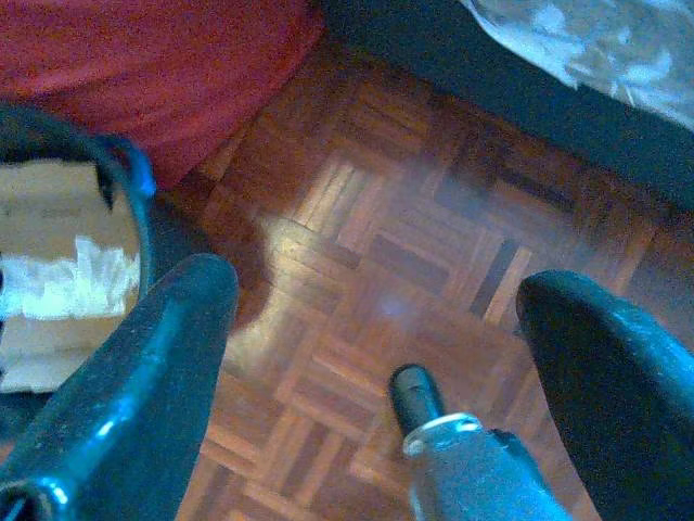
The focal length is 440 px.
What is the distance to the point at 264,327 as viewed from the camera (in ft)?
2.19

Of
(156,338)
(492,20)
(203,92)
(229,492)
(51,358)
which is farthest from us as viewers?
(229,492)

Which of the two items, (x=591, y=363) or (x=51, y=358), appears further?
(x=51, y=358)

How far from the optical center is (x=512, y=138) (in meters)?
0.68

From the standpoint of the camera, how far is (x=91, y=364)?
0.200 feet

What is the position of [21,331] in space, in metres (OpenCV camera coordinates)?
(-0.346, 0.070, 0.458)

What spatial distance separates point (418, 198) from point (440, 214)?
0.143 ft

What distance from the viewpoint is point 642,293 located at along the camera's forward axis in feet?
2.21

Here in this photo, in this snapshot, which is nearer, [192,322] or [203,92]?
[192,322]

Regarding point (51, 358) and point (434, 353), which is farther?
point (434, 353)

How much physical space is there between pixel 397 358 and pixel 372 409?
0.09m

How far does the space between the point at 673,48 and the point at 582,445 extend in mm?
453

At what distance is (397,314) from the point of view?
667 mm

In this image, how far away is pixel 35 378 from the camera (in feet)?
1.44

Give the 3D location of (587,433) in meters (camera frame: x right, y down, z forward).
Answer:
(0.042, 0.029, 0.075)

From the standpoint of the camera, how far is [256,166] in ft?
2.24

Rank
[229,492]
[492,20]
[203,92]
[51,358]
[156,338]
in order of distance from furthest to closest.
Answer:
[229,492] → [203,92] → [51,358] → [492,20] → [156,338]

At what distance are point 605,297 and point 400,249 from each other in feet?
1.97

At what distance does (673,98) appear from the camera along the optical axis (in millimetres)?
421

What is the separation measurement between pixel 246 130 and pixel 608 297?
2.225 ft

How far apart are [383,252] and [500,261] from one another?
18.3cm

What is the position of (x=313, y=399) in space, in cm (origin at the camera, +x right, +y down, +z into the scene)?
(-5.1, 20.4, 66.0)

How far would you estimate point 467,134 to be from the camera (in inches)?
26.82
